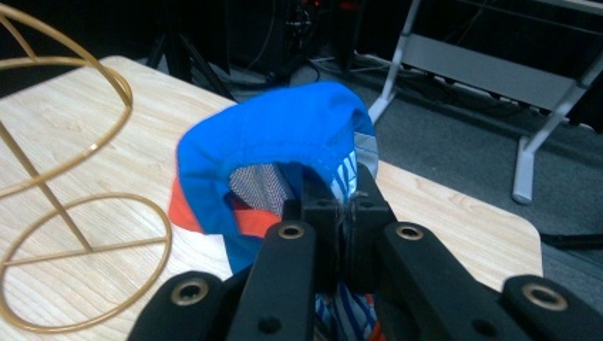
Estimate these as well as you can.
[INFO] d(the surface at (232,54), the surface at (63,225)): 1.489 m
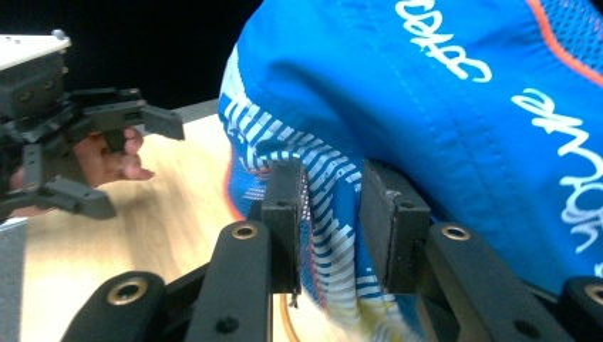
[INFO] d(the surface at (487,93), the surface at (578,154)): 0.033 m
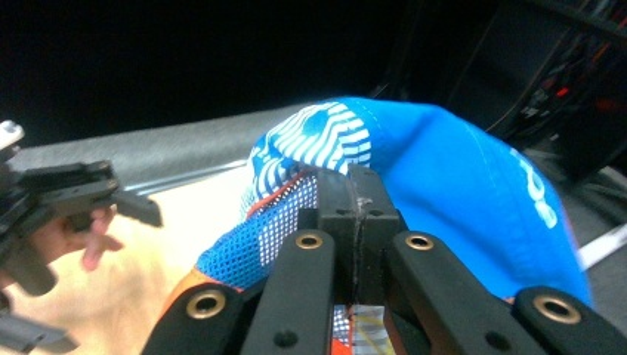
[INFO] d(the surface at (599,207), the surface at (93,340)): 2.024 m
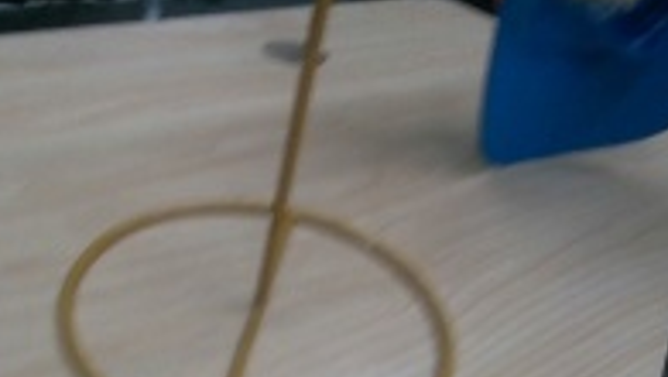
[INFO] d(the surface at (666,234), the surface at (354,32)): 0.310 m
